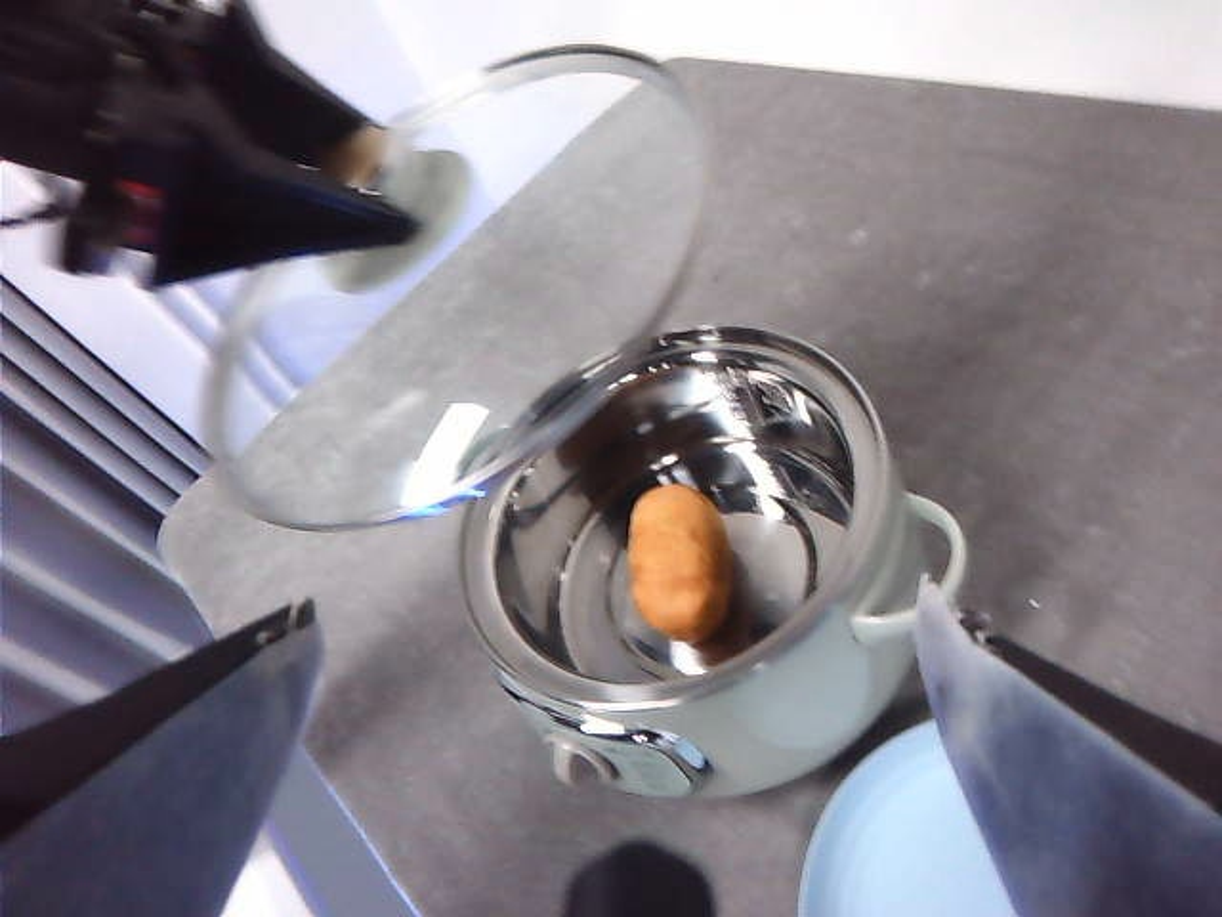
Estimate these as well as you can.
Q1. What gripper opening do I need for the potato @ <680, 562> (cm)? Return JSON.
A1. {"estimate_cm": 5.5}

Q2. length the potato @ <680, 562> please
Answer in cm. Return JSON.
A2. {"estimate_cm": 8.7}

